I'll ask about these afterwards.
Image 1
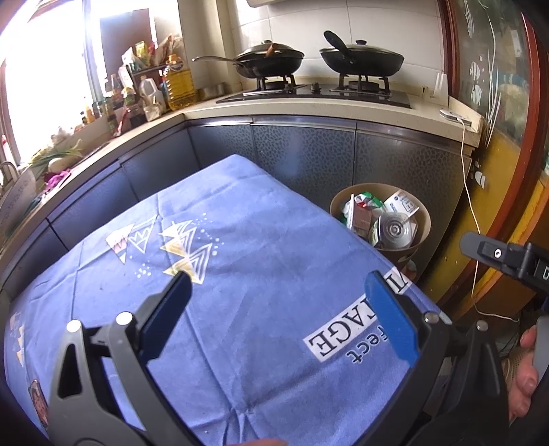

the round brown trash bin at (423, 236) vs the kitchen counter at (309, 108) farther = the kitchen counter
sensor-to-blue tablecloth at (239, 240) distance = 0.313 m
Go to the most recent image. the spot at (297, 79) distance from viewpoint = 0.991 m
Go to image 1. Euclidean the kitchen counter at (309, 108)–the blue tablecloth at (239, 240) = 0.452 m
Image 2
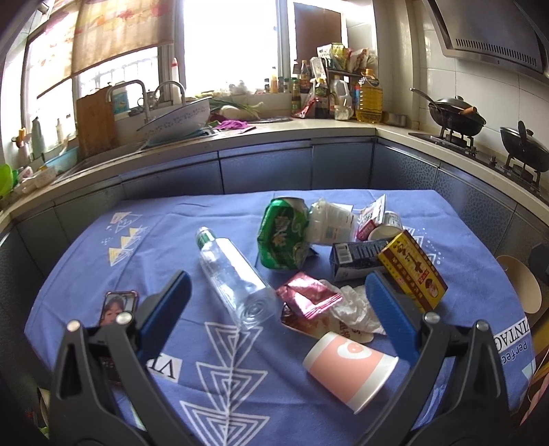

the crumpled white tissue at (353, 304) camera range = 0.237 m
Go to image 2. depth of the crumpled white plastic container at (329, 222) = 0.298 m
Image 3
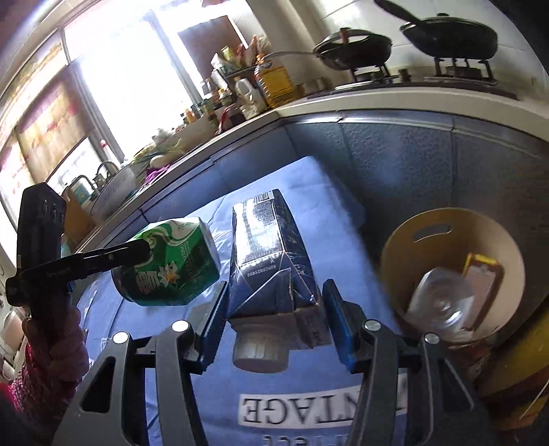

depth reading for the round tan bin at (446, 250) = 0.277 m
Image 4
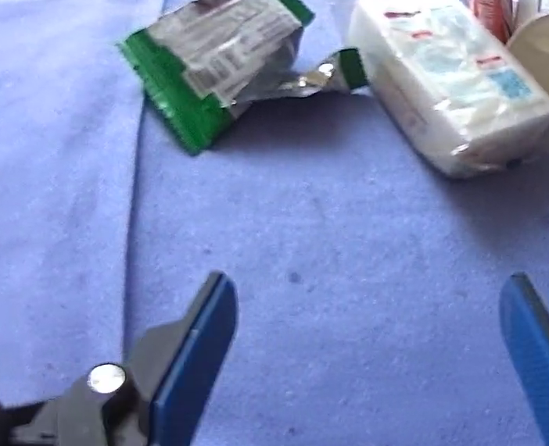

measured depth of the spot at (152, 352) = 0.090 m
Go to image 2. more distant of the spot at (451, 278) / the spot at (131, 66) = the spot at (131, 66)
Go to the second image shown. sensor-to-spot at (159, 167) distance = 0.635 m
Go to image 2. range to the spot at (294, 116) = 1.171 m
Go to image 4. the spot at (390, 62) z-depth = 0.190 m
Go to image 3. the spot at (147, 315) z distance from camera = 0.324 m
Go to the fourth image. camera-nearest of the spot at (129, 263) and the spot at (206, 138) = the spot at (129, 263)
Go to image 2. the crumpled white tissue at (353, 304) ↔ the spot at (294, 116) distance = 1.177 m
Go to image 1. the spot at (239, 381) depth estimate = 0.174 m
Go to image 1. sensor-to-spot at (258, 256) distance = 0.291 m
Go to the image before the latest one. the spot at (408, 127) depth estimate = 0.379 m
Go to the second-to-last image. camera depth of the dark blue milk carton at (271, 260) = 0.108 m
